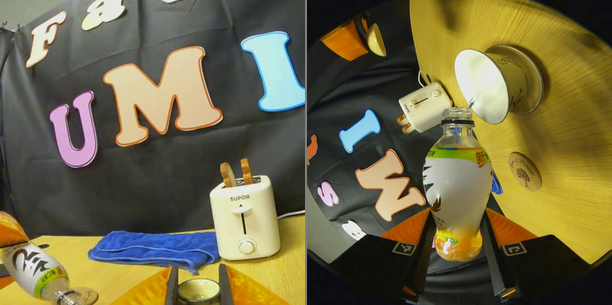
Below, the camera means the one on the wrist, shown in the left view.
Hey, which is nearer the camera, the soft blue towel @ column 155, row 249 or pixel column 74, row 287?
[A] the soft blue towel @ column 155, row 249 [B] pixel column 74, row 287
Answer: [B] pixel column 74, row 287
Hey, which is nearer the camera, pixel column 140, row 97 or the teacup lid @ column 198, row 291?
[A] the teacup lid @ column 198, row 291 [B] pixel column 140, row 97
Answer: [A] the teacup lid @ column 198, row 291
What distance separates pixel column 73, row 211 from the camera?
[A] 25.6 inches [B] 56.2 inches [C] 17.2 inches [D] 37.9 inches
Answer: [D] 37.9 inches
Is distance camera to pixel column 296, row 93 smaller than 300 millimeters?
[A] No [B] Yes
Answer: [A] No
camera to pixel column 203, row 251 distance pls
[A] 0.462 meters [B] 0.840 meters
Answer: [A] 0.462 meters
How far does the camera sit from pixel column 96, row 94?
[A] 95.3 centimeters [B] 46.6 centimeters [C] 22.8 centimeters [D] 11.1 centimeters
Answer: [A] 95.3 centimeters
